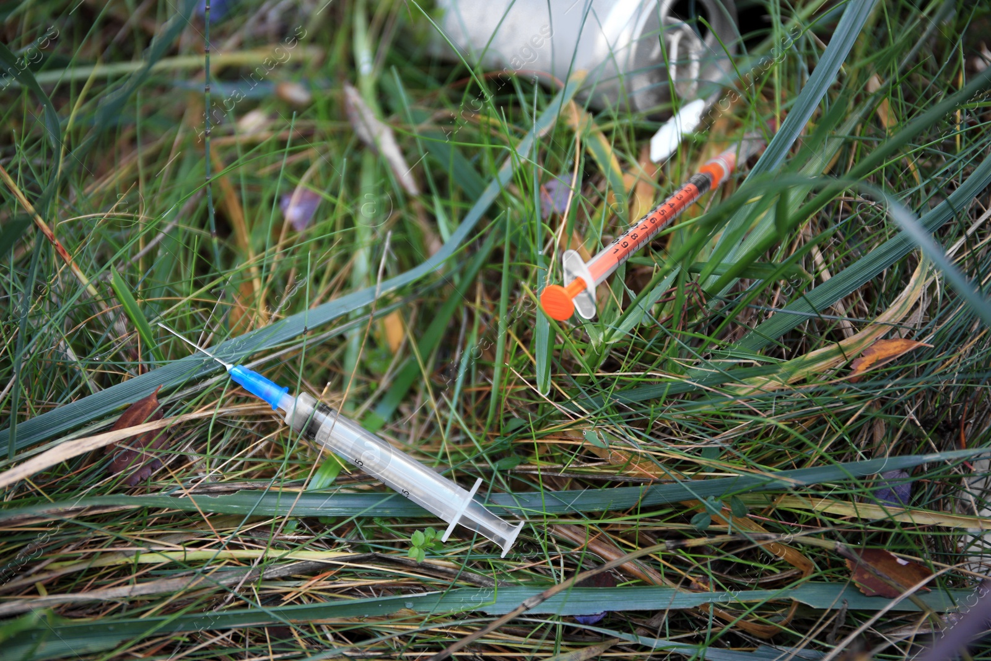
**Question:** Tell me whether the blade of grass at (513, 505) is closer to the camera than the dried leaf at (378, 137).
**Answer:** yes

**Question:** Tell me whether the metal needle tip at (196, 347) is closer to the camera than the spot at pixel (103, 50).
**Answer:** yes

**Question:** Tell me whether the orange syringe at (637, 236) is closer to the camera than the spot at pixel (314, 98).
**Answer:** yes

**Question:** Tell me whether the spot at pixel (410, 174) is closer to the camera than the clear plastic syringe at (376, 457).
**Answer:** no

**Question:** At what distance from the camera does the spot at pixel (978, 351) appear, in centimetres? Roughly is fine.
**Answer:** 22 cm

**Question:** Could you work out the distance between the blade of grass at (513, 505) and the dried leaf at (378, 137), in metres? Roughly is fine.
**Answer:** 0.16 m

